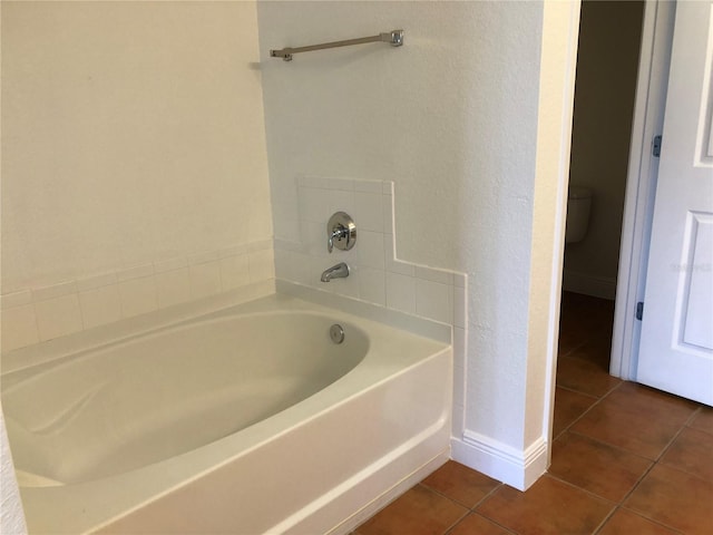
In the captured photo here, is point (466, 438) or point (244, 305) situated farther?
point (244, 305)

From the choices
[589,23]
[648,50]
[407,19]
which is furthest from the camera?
[589,23]

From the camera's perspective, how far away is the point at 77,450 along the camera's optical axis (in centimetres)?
187

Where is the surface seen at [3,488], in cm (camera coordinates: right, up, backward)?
(-32, -20, -53)

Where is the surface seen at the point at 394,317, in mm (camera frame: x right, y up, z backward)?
(138, -179, -2111)

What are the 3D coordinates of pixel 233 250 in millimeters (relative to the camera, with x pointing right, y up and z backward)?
(-500, 70, -2379)

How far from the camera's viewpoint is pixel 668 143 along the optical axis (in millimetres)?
2221

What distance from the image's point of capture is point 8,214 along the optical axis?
176 cm

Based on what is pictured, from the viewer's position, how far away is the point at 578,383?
256cm

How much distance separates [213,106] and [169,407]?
1.13 m

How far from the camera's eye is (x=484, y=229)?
179 centimetres

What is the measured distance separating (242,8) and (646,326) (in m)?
2.07

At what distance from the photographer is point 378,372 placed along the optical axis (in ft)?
5.87

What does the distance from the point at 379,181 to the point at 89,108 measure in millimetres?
973

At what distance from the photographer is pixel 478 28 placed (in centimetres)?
167

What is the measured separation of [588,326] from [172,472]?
99.1 inches

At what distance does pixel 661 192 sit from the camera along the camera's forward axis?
2.28 metres

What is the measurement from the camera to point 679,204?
2240mm

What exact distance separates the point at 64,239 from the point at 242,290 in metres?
0.75

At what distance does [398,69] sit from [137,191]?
0.99 metres

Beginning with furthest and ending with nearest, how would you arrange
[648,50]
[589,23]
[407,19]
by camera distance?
[589,23]
[648,50]
[407,19]

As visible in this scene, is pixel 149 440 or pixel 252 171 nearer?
pixel 149 440
